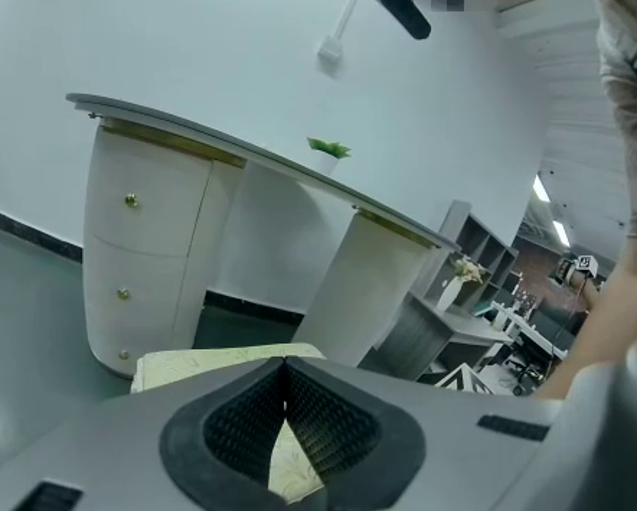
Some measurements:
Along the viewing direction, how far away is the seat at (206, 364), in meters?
Around 0.286 m.

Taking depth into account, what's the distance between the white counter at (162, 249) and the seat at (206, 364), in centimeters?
Close to 26.5 cm.

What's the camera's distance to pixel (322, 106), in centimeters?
82.7 cm.

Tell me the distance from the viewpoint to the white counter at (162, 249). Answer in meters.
About 0.389 m.

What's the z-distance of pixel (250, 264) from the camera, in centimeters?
98.8 cm, roughly.

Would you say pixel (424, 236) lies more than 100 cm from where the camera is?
No

